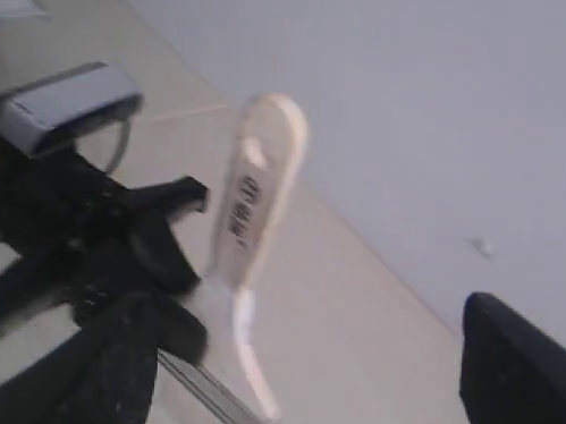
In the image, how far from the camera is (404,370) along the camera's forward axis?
56.0 cm

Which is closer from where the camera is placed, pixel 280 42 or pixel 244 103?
pixel 280 42

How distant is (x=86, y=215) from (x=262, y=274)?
39.9 centimetres

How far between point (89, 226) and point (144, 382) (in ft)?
0.51

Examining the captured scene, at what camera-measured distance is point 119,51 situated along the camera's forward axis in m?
1.02

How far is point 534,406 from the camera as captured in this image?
88 mm

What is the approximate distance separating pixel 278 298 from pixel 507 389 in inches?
20.71

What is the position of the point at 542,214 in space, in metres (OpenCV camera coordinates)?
(0.205, 0.002, 0.437)

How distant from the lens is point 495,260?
1.642ft

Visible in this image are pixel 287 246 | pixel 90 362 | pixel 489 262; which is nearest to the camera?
pixel 90 362

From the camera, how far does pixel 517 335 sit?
3.84 inches

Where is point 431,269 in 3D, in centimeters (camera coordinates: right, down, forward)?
(15.6, 6.0, 58.5)

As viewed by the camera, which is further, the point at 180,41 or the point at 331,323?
the point at 180,41

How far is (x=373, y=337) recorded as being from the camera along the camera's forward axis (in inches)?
23.16

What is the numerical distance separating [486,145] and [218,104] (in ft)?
1.75

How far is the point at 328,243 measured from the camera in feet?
2.26

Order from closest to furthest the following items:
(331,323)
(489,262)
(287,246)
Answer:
(489,262) < (331,323) < (287,246)

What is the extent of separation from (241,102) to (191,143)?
99 mm

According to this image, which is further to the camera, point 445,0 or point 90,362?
point 445,0

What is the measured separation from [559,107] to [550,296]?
16.1cm

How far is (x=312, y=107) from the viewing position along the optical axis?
0.68 m

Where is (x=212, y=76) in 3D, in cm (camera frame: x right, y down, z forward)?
(-11.4, -21.9, 89.8)

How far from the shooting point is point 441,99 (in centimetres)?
49.1
